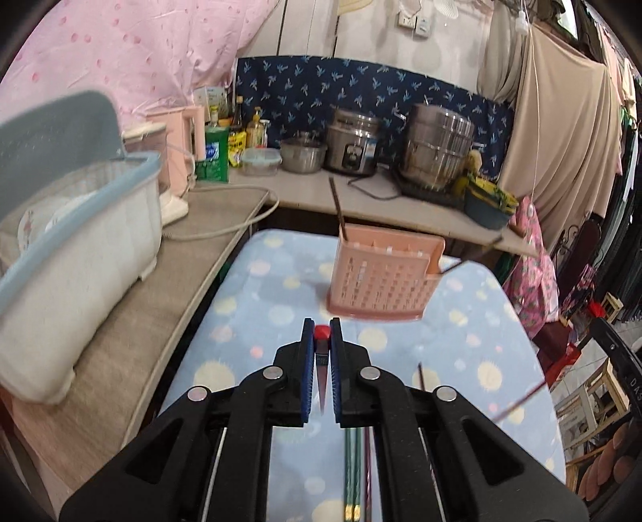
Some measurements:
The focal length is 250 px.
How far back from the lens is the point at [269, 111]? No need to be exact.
Around 107 cm
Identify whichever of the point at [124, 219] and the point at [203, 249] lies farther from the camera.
The point at [203, 249]
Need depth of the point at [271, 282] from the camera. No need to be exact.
Around 47 cm
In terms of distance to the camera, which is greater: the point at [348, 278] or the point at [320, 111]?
The point at [320, 111]
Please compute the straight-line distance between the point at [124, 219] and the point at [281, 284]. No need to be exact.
Around 31 cm
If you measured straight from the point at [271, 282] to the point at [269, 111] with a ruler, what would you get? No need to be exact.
Around 101 cm
